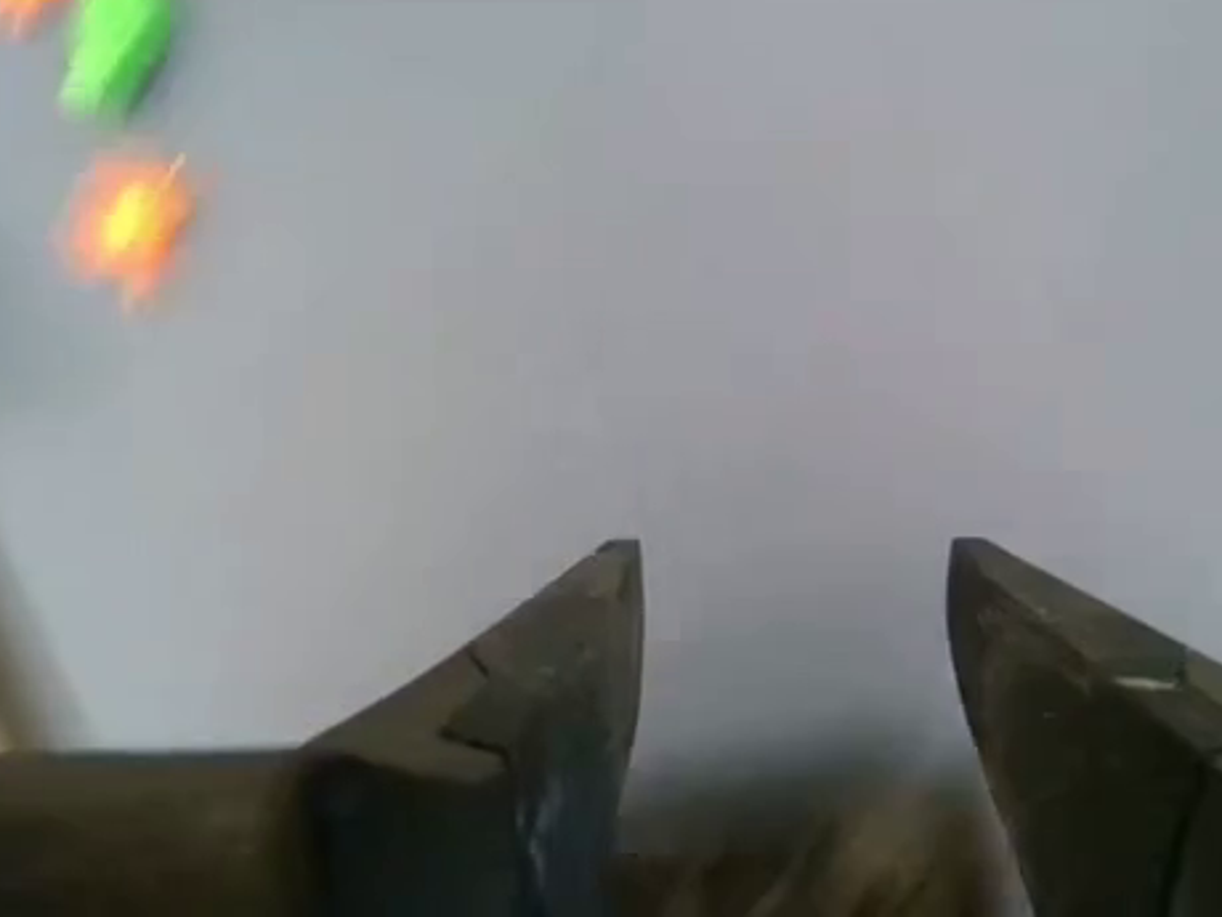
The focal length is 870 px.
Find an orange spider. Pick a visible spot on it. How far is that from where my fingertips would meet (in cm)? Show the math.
Where the fingertips would meet: at (804, 580), depth ≈ 10.9 cm
Orange spider: at (134, 200), depth ≈ 22.8 cm
Ahead = object depth - fingertip depth = 22.8 - 10.9 = 11.9 cm
Right of the fingertips ≈ -16.6 cm
Down from the fingertips ≈ -8.0 cm
Distance = sqrt(ahead^2 + right^2 + down^2) = sqrt(11.9^2 + (-16.6)^2 + (-8.0)^2) = 21.9 cm
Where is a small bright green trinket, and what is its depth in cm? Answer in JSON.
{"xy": [123, 17], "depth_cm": 21.8}
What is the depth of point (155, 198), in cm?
22.7
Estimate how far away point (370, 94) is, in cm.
21.8
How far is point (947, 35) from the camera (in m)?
0.196
